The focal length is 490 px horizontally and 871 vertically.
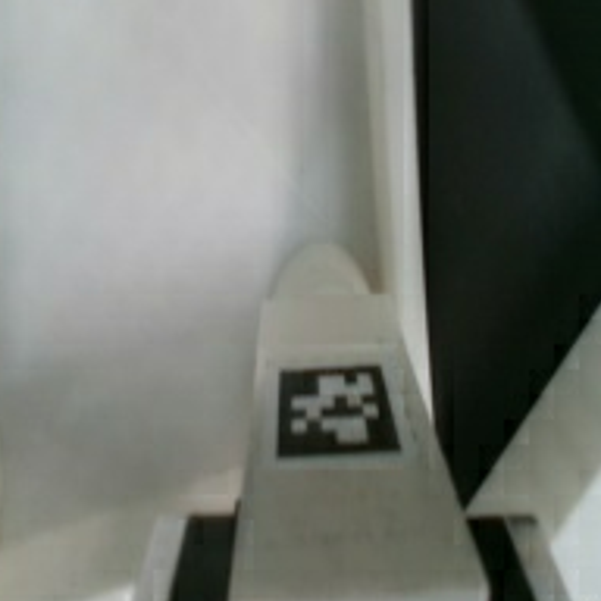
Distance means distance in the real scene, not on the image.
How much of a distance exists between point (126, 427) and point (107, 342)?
0.015 m

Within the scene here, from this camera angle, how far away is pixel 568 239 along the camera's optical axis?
149 millimetres

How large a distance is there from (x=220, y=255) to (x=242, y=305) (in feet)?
0.035

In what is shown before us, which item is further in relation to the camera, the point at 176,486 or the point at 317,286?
the point at 176,486

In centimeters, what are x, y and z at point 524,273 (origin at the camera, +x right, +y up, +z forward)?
(6.8, 0.5, 15.0)

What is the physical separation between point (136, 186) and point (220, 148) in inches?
0.98

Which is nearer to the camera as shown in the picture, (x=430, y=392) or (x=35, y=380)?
(x=35, y=380)

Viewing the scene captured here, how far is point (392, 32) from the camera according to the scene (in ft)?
0.443

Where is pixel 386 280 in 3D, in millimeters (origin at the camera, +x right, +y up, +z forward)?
(24, 3, 137)

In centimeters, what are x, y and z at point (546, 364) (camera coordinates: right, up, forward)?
(7.8, -1.1, 15.6)

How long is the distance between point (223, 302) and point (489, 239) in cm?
8.1

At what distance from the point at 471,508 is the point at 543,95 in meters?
0.076

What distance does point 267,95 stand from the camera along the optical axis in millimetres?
138

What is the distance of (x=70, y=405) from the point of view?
13.6 centimetres

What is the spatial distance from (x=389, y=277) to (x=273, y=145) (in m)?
0.039

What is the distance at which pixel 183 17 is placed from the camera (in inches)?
5.27

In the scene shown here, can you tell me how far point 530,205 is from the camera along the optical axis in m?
0.146

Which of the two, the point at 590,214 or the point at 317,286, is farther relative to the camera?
the point at 590,214

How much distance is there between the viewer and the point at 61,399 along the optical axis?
0.135 m

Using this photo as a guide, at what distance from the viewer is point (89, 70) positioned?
136 millimetres

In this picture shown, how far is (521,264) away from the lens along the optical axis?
0.491 feet
